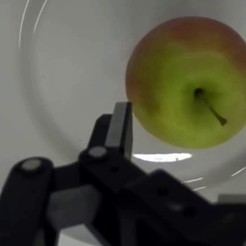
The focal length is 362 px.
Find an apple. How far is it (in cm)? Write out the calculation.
Location: (191, 76)
Endpoints: (192, 17), (192, 149)
Size in the image = 149 − 17 = 132 px
True size ≈ 6.2 cm
Depth = focal length × true size ÷ size in the image = 362 × 6.2 ÷ 132 = 17.0 cm
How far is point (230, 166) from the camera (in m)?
0.25
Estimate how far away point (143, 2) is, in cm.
21.5
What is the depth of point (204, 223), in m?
0.08
